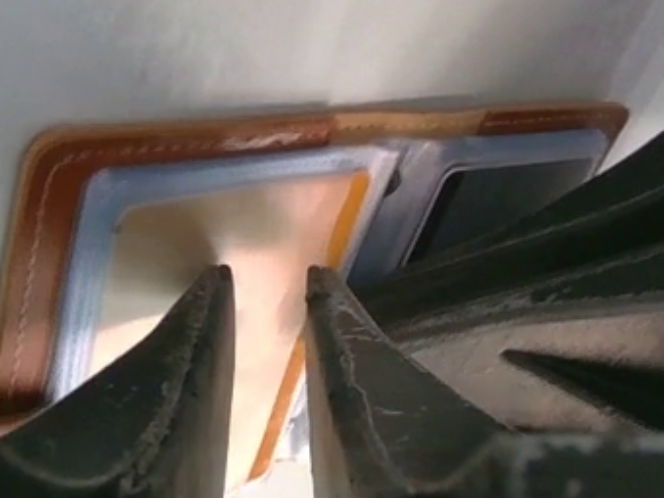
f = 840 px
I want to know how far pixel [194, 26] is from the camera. approximately 12.1 cm
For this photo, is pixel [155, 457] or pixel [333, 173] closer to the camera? pixel [155, 457]
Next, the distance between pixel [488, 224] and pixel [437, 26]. approximately 6.2 cm
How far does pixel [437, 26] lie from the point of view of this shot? approximately 15.7 cm
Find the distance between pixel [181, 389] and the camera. approximately 9.0 cm
